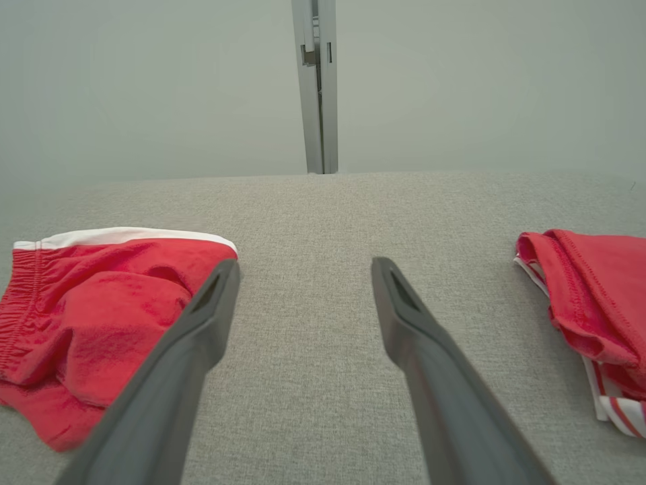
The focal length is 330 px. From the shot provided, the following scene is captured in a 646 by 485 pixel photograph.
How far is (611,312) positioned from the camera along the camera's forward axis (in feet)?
0.63

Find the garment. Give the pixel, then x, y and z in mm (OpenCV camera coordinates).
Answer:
[91, 315], at (-140, 44, 188)

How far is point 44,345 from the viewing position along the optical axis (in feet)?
0.61

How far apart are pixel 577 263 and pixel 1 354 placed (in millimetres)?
377

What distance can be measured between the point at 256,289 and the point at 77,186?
0.42m

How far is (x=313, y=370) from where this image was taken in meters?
0.22

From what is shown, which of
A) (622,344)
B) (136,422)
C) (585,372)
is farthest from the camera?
(585,372)

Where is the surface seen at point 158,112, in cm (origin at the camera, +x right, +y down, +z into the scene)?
(-37.1, -29.3, 71.6)

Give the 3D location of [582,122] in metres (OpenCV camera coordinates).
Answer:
(0.491, -0.227, 0.658)

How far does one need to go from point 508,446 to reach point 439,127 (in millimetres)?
714

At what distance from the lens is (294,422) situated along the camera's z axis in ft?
0.63

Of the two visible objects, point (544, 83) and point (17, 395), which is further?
point (544, 83)

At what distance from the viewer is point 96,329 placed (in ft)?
0.60

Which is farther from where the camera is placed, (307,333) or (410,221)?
(410,221)

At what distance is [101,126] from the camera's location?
29.17 inches

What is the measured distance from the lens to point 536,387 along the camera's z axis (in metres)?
0.20

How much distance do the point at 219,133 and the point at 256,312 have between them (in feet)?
1.96

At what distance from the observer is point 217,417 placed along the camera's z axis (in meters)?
0.19
